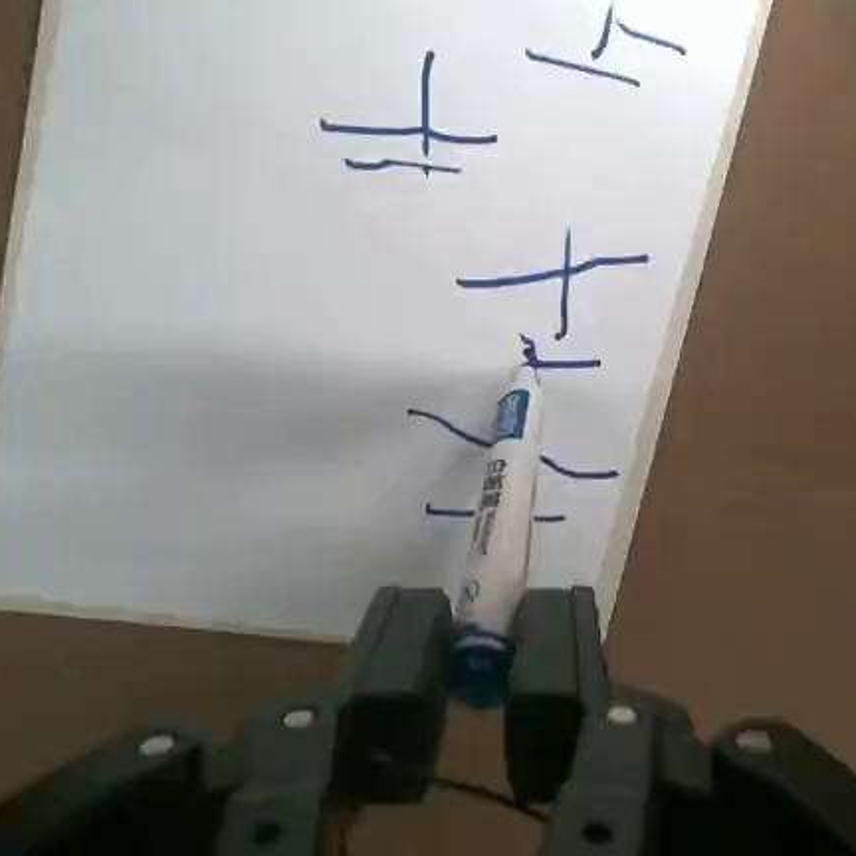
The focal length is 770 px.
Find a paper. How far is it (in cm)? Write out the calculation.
Pixel: (359, 161)
Opposite edges: (16, 201), (690, 299)
Size in the image = √((690 - 16)² + (299 - 201)²) = 681 px
Physical size ≈ 22.1 cm
Distance = focal length · physical size / size in the image = 770 · 22.1 / 681 = 25.0 cm
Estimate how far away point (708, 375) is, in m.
0.292
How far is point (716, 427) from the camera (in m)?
0.297
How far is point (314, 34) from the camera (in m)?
0.236
